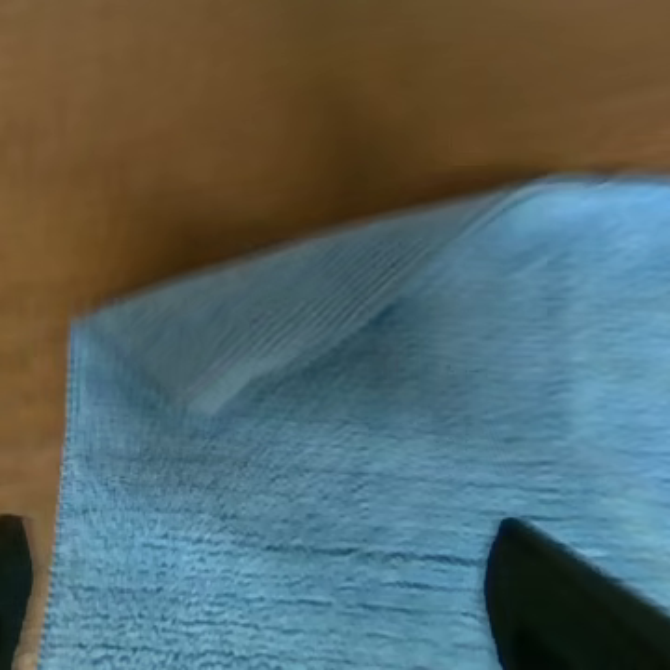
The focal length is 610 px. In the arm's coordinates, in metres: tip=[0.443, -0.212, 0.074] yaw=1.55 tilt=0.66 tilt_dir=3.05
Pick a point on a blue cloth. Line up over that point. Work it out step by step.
Blue cloth: pixel (540, 352)
Where the gripper would land: (236, 508)
Offset right in the picture ≈ 0.092 m
Offset up in the picture ≈ 0.045 m
Picture right, in the arm's axes = (cos(yaw), sin(yaw)) = (cos(1.55), sin(1.55)) = (0.021, 1.000)
Picture up, in the arm's axes = (-sin(yaw), cos(yaw)) = (-1.000, 0.021)
Move = offset right * picture right + offset up * picture up = 0.092 * (0.021, 1.000) + 0.045 * (-1.000, 0.021) = (-0.043, 0.093) m
Target = tip + move = (0.443, -0.212) + (-0.043, 0.093) = (0.400, -0.119) m
Distance to move = sqrt((-0.043)^2 + 0.093^2) = 0.102 m
Lined up before moving (within 0.02 m)? 0.102 >= 0.02, so no
